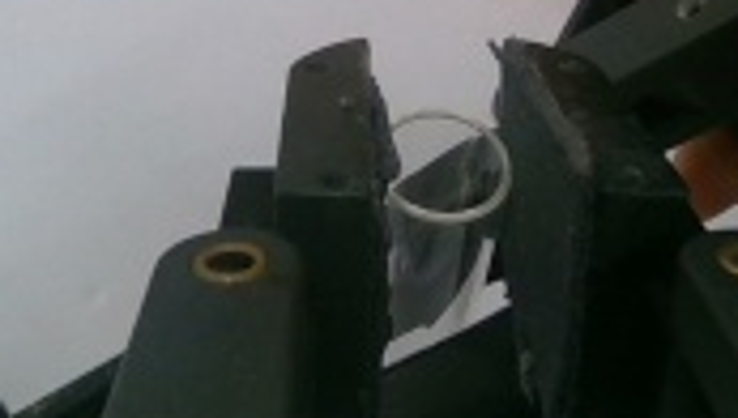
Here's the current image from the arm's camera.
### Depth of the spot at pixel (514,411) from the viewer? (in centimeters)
9.3 cm

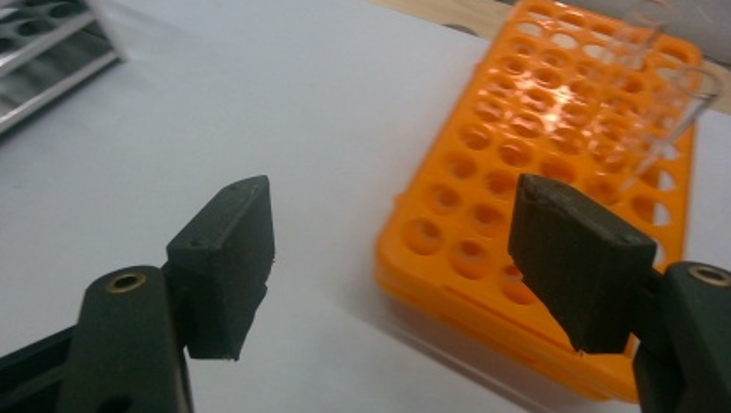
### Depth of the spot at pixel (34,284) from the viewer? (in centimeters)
19.8 cm

